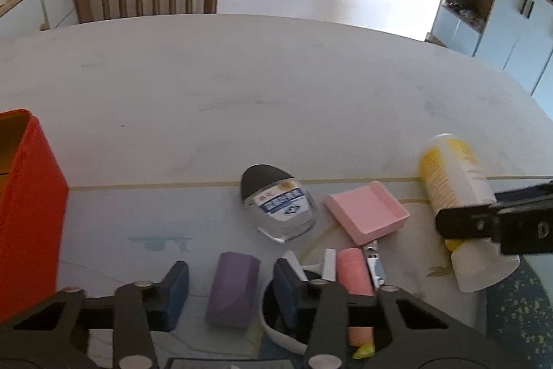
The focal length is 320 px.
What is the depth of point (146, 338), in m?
0.068
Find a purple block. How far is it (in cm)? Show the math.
Location: (235, 284)
Opposite edges: (212, 286), (255, 294)
Span in the image = sqrt((255 - 212)^2 + (294 - 286)^2) = 44 px
Real span ≈ 2.2 cm
Distance = focal length * real span / span in the image = 320 * 2.2 / 44 = 16.0 cm
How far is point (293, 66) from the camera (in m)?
0.311
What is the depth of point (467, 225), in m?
0.139
